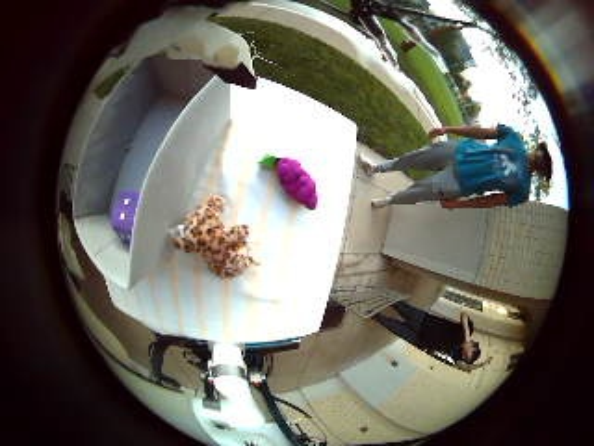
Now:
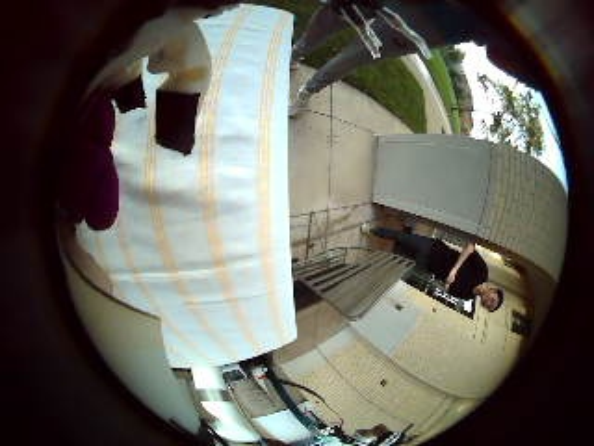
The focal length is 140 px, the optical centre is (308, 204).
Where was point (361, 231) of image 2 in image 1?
[369, 279]
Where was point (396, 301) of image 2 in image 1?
[392, 359]
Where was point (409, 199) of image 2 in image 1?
[414, 252]
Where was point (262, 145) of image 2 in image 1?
[338, 201]
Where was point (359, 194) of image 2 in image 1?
[371, 244]
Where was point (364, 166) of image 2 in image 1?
[378, 220]
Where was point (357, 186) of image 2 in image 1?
[369, 237]
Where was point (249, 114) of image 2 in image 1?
[336, 187]
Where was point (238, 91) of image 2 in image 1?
[333, 177]
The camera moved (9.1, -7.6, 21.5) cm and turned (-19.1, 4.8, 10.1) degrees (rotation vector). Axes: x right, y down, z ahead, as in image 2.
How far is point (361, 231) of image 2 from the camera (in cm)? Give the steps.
Match in image 1: (369, 279)
Lens distortion: too large to triangulate
Depth ≈ 157.4 cm
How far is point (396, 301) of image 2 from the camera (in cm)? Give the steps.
Match in image 1: (392, 359)
Lens distortion: too large to triangulate
Depth ≈ 262.8 cm
